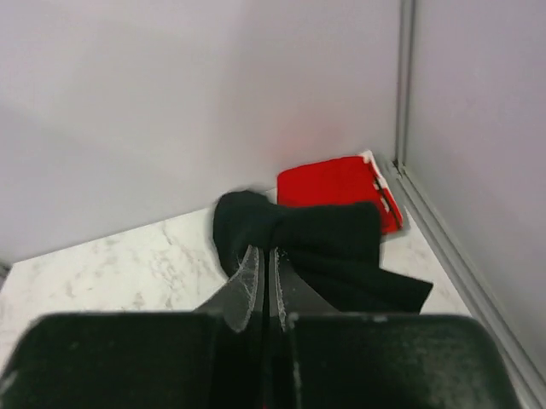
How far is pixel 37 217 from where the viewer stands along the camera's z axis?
0.876 meters

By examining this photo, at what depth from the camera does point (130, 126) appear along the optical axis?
0.730 meters

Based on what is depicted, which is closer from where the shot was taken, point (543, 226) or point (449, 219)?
point (543, 226)

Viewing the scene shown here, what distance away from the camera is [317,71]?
70.3 cm

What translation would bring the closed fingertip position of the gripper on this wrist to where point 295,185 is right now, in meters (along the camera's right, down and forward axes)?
(0.059, -0.068, 0.640)

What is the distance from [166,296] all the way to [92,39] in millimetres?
543

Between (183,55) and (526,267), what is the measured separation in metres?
0.699

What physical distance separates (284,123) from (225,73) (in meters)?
0.179

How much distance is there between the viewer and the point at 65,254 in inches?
36.73

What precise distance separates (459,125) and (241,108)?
0.438 metres

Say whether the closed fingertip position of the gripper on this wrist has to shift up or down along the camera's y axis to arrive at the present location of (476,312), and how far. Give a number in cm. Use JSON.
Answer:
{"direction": "down", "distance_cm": 17.1}

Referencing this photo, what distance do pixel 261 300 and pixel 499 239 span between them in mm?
623

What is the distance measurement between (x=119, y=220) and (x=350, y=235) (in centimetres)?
89.7

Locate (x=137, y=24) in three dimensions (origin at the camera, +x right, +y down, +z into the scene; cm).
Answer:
(-24.0, -32.5, 59.1)

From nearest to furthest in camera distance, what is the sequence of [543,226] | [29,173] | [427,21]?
[543,226], [427,21], [29,173]

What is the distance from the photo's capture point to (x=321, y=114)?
0.781 meters

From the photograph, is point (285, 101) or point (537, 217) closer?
point (537, 217)

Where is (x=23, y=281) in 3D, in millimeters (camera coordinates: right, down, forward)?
(-676, 208, 899)

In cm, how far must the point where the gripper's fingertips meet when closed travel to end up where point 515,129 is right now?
48.6

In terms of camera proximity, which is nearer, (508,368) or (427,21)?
(508,368)

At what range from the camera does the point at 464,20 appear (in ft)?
1.672

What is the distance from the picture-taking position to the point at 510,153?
48.7 centimetres

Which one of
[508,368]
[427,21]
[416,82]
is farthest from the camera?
[416,82]

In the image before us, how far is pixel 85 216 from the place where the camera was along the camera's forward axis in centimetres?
89.9

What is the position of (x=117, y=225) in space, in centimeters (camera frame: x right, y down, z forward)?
(-43.8, 5.7, 94.1)

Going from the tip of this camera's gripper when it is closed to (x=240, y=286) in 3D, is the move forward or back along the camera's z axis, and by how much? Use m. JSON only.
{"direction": "back", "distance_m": 0.055}

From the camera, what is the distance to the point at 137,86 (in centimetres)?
66.9
